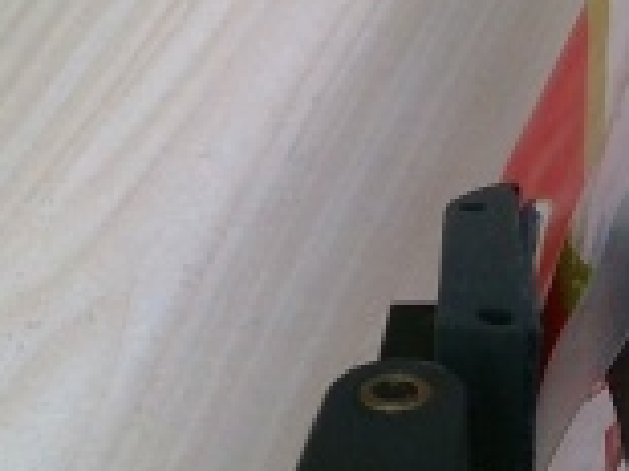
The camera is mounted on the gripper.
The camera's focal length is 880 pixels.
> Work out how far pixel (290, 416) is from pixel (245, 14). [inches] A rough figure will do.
4 inches
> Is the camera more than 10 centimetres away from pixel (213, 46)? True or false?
True
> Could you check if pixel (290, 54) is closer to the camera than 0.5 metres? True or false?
True
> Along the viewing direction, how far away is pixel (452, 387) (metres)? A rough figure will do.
0.08 metres
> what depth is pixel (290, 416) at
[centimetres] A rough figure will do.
21 centimetres
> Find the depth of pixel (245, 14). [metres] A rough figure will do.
0.25 metres
